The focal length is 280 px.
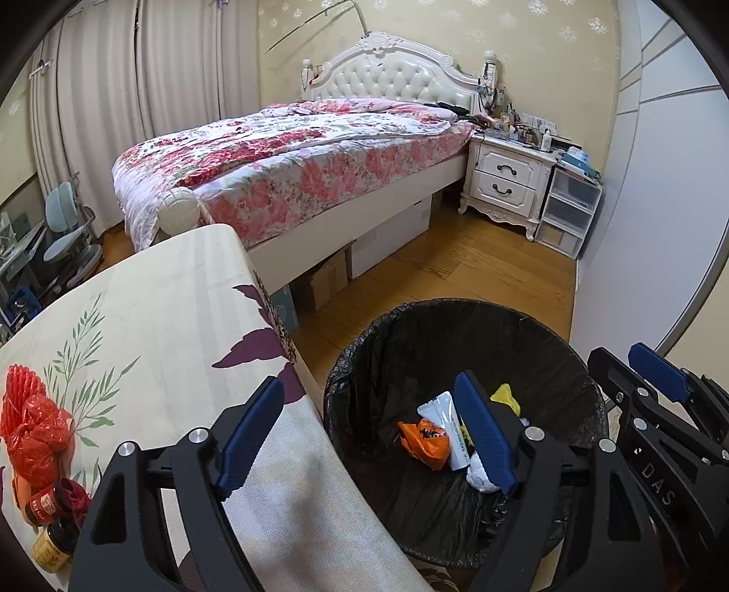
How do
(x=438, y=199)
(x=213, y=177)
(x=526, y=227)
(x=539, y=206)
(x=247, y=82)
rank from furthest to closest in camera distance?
(x=247, y=82)
(x=438, y=199)
(x=526, y=227)
(x=539, y=206)
(x=213, y=177)

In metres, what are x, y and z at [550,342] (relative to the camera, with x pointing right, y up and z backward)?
(0.203, -0.040, -0.259)

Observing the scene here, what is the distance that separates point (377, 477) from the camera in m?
0.222

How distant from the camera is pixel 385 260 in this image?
1313 millimetres

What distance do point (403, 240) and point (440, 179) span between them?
0.396 meters

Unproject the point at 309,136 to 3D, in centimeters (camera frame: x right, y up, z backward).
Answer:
(-17.1, 51.3, -72.1)

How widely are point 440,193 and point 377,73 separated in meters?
1.223

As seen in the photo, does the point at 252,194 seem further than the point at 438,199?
No

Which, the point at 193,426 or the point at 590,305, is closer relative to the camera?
the point at 193,426

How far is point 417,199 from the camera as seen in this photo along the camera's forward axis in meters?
1.235

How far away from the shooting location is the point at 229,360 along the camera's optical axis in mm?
162

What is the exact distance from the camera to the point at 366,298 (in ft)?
3.689

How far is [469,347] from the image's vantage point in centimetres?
30.3

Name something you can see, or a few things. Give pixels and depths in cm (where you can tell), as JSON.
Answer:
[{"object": "cloth-covered table", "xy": [173, 328], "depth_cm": 17.8}, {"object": "floral quilt", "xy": [296, 168], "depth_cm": 63.4}, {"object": "black liner", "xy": [455, 312], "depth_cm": 29.8}, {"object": "orange wrapper", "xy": [423, 444], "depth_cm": 26.2}, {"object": "white wardrobe door", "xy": [647, 205]}, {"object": "red plastic bag", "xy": [32, 423]}]

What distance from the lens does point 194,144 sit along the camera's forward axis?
2.916 feet

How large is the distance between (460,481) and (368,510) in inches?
7.30

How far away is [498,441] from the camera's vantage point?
73mm

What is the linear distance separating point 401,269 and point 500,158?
929 mm
